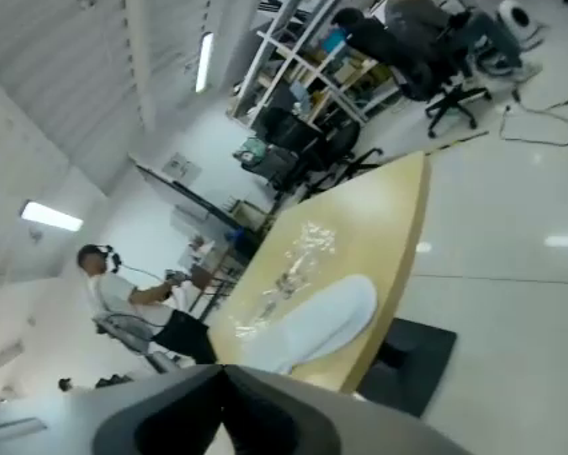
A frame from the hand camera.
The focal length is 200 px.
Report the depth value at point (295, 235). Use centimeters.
64.2 cm
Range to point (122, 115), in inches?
86.3 in
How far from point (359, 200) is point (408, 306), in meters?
0.770 m
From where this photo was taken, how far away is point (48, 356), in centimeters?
151.0 cm
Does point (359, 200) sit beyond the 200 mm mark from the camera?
yes
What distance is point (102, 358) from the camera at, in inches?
81.2 in
